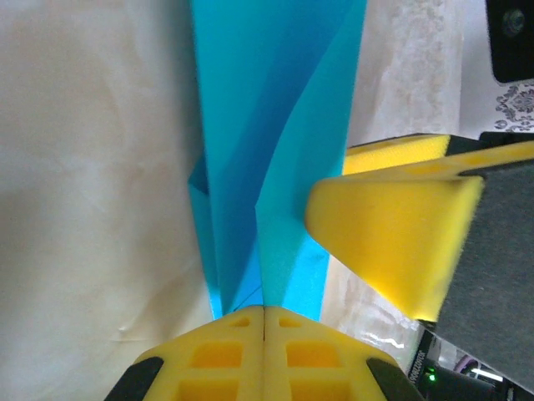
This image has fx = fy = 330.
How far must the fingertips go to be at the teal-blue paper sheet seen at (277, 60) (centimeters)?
7.6 cm
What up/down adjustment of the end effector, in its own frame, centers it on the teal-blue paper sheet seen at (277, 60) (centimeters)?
up: 6.7 cm
